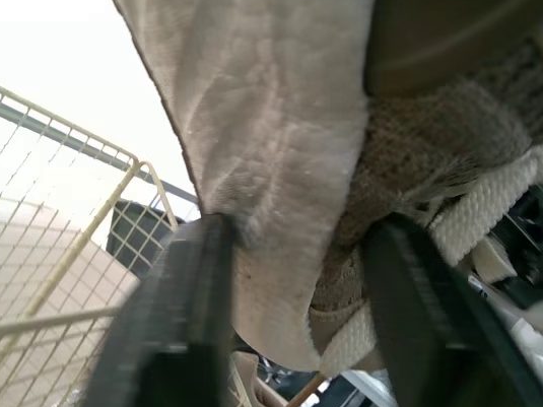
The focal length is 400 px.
- Compare the depth of pixel x=289, y=163 and pixel x=328, y=292. Which is farther? Tell me briefly.
- Pixel x=328, y=292 is the more distant one.
- Give the depth of pixel x=289, y=178 relative to the camera. Tell me briefly.
- I'd say 76 millimeters.
- Where along the depth axis is pixel x=464, y=122, counting from the camera? Tell me briefly.
- Around 64 millimeters.
